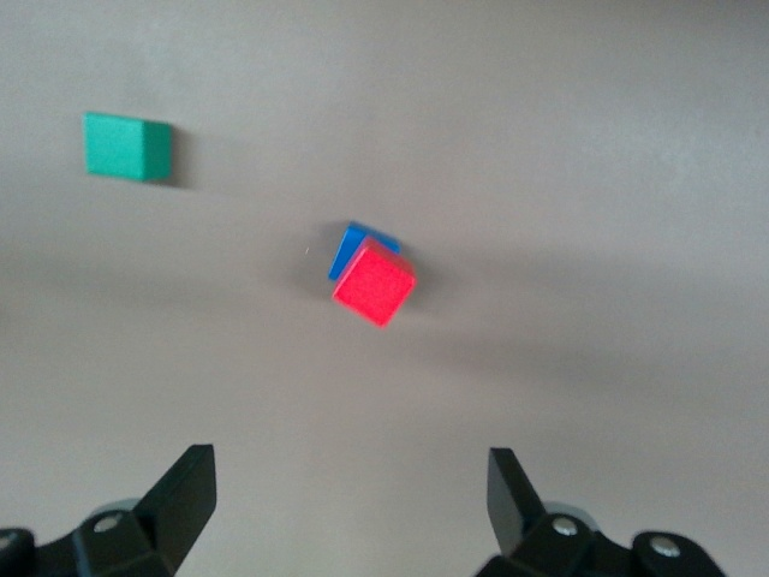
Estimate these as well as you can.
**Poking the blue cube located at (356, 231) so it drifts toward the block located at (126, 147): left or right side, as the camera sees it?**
right

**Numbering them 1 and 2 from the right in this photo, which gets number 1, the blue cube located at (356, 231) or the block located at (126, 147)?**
the blue cube

